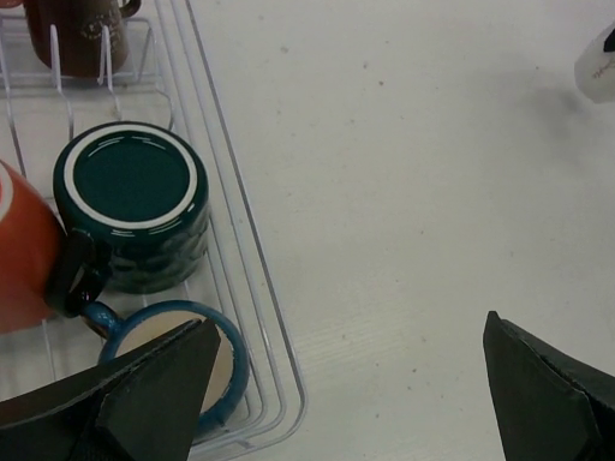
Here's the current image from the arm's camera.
[request] Which direction, left or right, is a sideways-moving arm going if it passes over the orange cup near (19, 231) before the light blue cup near (150, 322)?
[reply] right
[request] If the photo were rotated 90 degrees clockwise, which would be further right: the light blue cup near (150, 322) or the dark green cup near (129, 180)?
[reply] the dark green cup
[request] To slide the orange cup near (19, 231) until it touches the dark green cup near (129, 180), which way, left or right, must the orange cup near (19, 231) be pushed as seen in the image?
[reply] right
